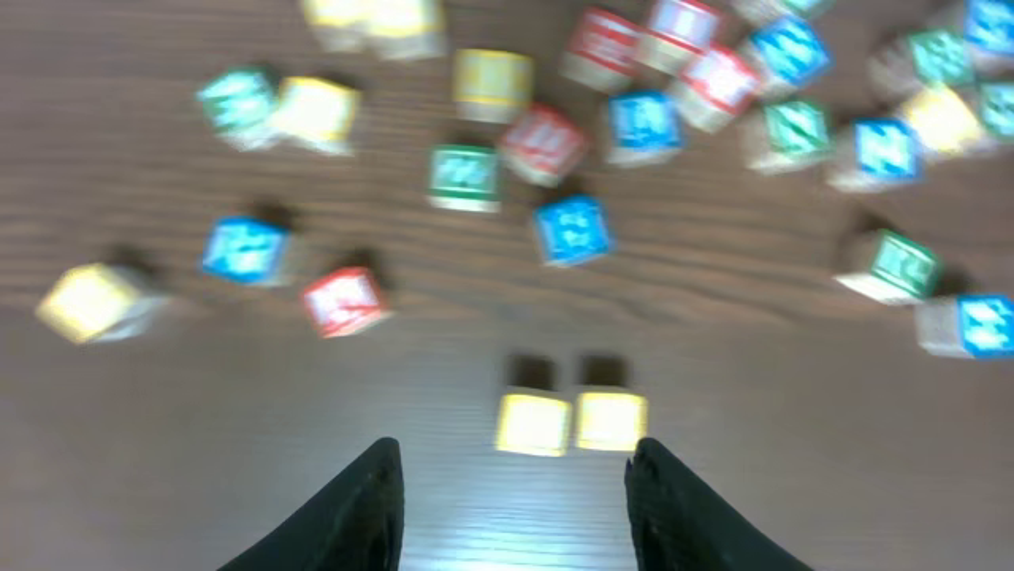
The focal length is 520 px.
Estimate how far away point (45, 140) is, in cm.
30.5
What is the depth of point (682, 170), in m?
0.316
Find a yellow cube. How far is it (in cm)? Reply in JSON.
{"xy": [533, 429], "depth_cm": 27.5}
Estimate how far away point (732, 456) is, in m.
0.307
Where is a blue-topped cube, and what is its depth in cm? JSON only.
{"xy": [575, 238], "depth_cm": 28.1}
